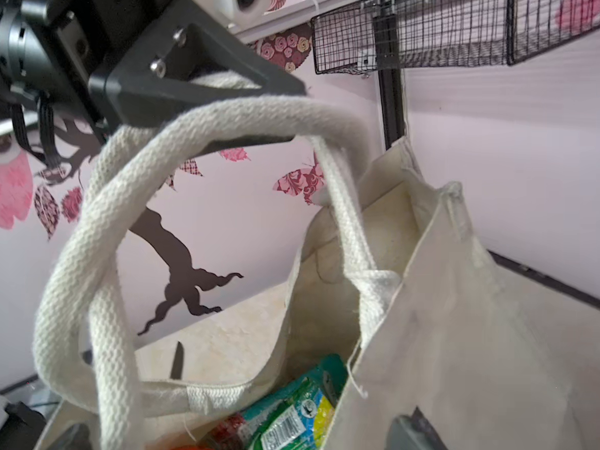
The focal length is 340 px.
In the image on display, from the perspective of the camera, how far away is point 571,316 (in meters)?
0.522

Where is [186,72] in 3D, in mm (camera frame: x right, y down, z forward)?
(-56, -70, 163)

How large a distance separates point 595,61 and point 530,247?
0.860 ft

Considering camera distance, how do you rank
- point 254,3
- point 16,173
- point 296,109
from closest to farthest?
point 296,109, point 254,3, point 16,173

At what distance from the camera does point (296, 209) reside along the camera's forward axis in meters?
0.760

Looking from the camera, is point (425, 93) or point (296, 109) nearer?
point (296, 109)

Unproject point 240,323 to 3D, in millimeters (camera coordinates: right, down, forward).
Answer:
(-116, 174, 627)

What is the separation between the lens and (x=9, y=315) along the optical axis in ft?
1.818

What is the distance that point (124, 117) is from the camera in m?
0.142

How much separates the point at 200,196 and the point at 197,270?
15.0 cm

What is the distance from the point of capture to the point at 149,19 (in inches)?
6.23

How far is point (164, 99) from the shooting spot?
0.449 ft

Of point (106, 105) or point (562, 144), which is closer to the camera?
point (106, 105)

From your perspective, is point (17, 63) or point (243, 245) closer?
point (17, 63)

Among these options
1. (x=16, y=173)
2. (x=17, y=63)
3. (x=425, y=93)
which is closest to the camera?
(x=17, y=63)

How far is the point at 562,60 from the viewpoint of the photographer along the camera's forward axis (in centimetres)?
51.6

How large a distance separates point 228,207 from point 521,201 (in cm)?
49.8

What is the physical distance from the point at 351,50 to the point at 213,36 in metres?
0.565

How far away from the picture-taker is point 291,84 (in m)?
0.151

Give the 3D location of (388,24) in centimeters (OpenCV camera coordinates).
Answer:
(15.3, -34.3, 68.6)

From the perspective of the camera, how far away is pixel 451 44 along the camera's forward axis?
592 mm

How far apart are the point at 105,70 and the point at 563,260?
66.6 cm

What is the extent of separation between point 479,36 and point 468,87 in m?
0.093
